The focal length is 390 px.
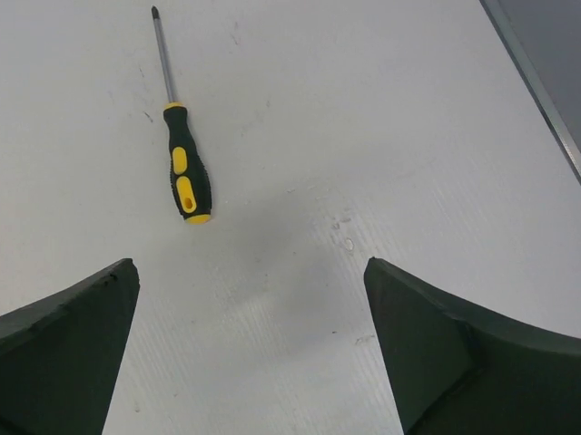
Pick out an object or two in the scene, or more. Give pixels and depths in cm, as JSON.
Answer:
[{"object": "screwdriver", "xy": [182, 168], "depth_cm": 31.4}]

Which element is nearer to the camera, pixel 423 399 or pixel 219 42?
pixel 423 399

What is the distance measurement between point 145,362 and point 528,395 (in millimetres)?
307

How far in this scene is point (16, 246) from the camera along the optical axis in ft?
1.048

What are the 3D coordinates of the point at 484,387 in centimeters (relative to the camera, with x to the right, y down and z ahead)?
(3.7, 3.2, 7.7)

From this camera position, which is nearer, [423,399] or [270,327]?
[423,399]

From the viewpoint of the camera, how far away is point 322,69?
0.336m

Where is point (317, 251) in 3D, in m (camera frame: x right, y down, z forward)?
(0.021, 0.028, 0.323)

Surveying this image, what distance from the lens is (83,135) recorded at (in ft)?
1.072

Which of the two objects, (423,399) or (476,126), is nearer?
(423,399)

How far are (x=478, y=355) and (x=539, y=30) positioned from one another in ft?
1.103

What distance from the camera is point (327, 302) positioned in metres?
0.319

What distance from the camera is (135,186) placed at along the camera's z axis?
0.324m

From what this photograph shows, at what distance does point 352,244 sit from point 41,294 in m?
0.268

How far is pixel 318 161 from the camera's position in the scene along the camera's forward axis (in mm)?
328

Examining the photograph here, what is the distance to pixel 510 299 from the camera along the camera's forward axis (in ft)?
1.052

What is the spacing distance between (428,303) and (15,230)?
0.350 meters

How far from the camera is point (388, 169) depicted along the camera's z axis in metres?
0.329
